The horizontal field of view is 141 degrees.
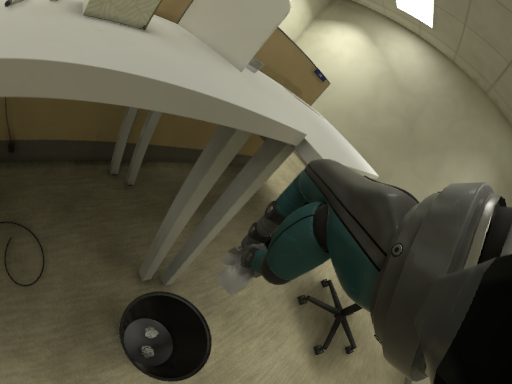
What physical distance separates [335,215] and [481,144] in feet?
10.004

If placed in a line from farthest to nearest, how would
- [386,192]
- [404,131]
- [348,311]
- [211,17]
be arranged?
[404,131], [348,311], [211,17], [386,192]

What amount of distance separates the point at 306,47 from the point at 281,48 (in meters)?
2.507

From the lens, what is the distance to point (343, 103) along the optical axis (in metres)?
2.523

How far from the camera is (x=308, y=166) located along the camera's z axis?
13.0 cm

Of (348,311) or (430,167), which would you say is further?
(430,167)

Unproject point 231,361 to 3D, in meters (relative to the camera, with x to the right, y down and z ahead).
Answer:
(-0.097, 0.671, 0.628)

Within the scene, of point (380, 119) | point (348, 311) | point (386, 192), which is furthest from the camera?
point (380, 119)

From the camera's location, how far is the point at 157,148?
1055 mm

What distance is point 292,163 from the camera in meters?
2.648

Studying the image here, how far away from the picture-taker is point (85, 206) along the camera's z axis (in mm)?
673

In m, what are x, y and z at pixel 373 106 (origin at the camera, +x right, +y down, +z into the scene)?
(1.543, -1.123, 2.270)

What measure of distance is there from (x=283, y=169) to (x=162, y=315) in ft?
6.458

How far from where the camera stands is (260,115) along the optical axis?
208 millimetres

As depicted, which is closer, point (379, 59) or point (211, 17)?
point (211, 17)

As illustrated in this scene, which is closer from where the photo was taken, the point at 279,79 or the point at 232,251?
the point at 232,251

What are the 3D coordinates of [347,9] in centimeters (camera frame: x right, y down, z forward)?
(148.1, -295.5, 220.8)

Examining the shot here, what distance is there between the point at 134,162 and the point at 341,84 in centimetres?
280.6

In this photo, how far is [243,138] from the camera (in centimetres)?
34.2

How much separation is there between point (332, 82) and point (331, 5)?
1607mm

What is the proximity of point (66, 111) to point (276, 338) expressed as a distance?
137.6cm

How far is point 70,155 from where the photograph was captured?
2.316 feet

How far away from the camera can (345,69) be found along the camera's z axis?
95.79 inches
